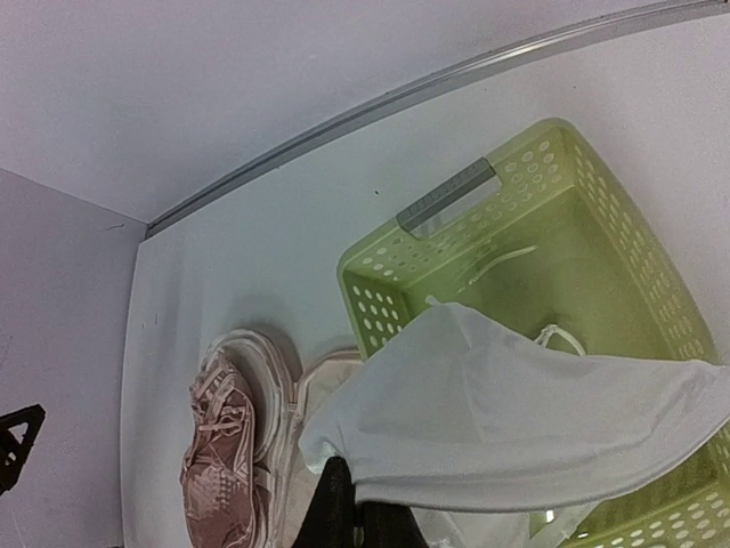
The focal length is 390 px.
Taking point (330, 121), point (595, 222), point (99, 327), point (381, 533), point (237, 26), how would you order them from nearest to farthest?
1. point (381, 533)
2. point (595, 222)
3. point (237, 26)
4. point (330, 121)
5. point (99, 327)

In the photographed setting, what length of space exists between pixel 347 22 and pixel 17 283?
0.736m

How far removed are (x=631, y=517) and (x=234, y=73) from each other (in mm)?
600

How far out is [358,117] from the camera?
47.9 centimetres

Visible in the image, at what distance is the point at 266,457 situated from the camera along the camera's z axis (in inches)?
15.24

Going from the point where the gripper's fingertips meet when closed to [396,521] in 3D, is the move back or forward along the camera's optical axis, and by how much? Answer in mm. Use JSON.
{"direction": "back", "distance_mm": 30}

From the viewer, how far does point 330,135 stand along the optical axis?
0.503m

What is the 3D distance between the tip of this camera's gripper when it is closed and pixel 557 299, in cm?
24.4

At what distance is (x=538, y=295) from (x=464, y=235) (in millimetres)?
78

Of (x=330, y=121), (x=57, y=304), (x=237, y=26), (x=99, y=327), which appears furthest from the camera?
(x=99, y=327)

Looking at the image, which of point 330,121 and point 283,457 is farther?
point 330,121

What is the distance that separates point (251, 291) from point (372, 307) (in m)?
0.238

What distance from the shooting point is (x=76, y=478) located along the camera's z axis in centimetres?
57.4

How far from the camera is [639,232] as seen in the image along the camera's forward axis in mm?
190

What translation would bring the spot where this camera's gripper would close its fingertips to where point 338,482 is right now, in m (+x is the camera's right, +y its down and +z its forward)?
(-0.005, -0.005, -0.015)

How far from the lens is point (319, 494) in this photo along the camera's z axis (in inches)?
2.91

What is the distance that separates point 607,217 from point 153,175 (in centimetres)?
69.5

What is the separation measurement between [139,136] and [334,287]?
0.413 metres

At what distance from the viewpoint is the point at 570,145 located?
23.1cm

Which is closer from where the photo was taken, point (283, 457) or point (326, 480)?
point (326, 480)

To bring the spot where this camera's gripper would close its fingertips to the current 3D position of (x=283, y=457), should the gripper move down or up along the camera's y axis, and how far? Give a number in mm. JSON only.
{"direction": "down", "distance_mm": 139}

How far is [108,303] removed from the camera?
725 millimetres

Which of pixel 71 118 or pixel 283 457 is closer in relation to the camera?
pixel 283 457

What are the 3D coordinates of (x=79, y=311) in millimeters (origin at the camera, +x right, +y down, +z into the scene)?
(-570, 74, 666)

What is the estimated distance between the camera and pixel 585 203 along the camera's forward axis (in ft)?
0.918

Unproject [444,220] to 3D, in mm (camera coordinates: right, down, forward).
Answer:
(66, -41, 291)

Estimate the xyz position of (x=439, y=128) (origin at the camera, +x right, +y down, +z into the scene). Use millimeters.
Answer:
(87, -154, 388)
